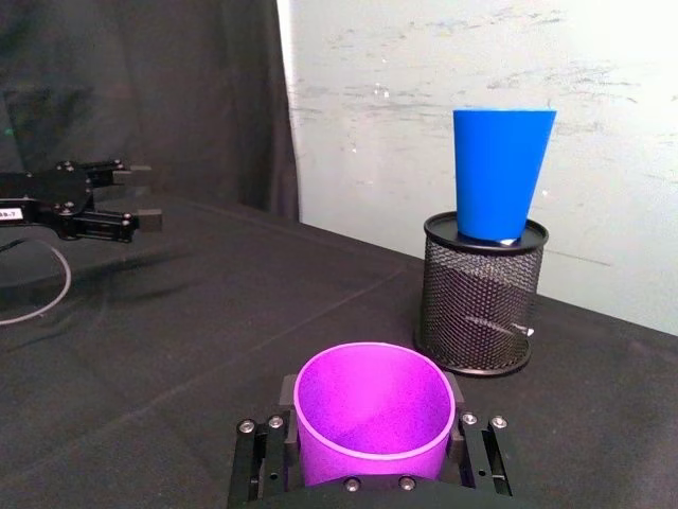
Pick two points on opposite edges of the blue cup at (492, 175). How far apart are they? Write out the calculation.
Physical size ≈ 5.1 cm
Edges: (456, 175), (538, 177)
Apparent size = √((538 − 456)² + (177 − 175)²) = 82 px
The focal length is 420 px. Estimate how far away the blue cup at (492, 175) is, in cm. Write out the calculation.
Distance = focal length × physical size ÷ apparent size = 420 × 5.1 ÷ 82 = 26.1 cm
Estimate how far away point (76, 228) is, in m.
0.332
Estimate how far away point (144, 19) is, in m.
0.750
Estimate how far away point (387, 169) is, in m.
0.867
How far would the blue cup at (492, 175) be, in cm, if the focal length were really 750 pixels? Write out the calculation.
Distance = focal length × physical size ÷ apparent size = 750 × 5.1 ÷ 82 = 46.6 cm
